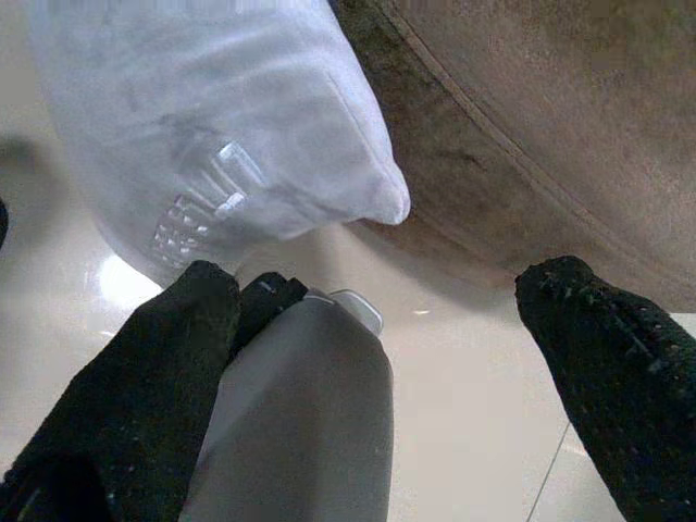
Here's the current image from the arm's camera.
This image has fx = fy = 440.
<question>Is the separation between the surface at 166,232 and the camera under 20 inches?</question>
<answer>Yep</answer>
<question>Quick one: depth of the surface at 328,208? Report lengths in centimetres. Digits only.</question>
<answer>23.4</answer>
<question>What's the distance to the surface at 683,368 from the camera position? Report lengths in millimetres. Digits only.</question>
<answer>61</answer>
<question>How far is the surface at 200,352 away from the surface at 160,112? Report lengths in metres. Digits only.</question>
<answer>0.188</answer>
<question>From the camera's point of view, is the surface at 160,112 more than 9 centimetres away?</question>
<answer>Yep</answer>
